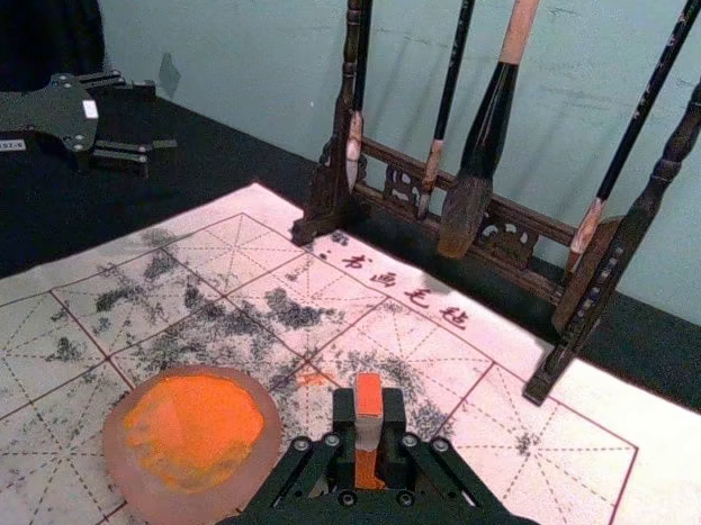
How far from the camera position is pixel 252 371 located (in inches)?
12.27

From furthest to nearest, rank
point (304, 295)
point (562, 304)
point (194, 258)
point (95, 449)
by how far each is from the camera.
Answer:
1. point (194, 258)
2. point (304, 295)
3. point (562, 304)
4. point (95, 449)

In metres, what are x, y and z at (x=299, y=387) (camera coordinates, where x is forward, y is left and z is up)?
(0.303, 0.035, -0.086)

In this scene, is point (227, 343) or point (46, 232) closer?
point (227, 343)

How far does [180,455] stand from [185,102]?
642mm

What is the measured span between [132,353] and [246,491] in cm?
14.1

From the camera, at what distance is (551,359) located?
0.977 feet

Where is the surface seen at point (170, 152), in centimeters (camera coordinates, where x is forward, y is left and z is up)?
(34.3, 14.1, 8.6)

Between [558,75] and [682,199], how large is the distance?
5.66 inches

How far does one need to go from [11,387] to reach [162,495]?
0.14 meters

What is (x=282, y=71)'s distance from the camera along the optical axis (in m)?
0.57

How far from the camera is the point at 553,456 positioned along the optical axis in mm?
274

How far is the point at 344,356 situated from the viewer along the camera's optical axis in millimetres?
327

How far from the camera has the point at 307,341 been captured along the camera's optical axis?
337 millimetres

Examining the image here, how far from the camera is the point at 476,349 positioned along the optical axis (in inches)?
13.46

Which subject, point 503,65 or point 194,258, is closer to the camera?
point 503,65

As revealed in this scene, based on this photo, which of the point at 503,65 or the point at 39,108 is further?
the point at 39,108

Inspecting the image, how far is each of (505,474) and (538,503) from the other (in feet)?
0.07

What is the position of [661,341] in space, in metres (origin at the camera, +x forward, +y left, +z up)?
(0.365, -0.256, -0.065)

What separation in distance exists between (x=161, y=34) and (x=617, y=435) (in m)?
0.79

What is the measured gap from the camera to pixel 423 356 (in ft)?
1.09

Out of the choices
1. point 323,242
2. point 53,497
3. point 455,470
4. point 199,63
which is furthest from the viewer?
point 199,63

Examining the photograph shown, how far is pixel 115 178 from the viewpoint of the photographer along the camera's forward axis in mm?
516
